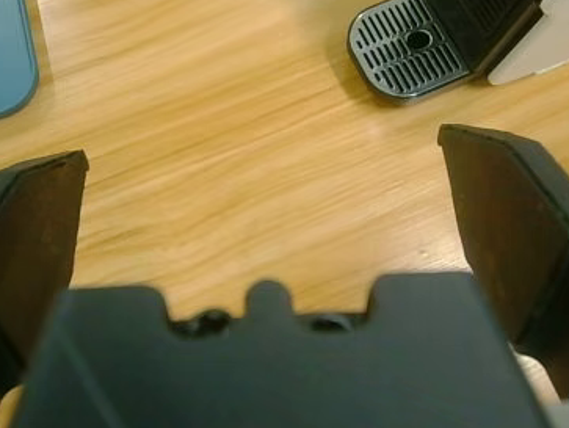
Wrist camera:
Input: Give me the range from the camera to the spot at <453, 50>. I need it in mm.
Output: approx. 360 millimeters
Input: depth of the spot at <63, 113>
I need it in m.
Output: approx. 0.364 meters
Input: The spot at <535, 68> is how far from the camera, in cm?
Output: approx. 37.1 centimeters
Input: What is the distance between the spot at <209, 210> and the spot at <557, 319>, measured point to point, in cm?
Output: approx. 28.7 centimeters
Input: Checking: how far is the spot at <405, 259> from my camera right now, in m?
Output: approx. 0.351 meters
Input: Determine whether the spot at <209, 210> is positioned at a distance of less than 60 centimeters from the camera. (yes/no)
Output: yes
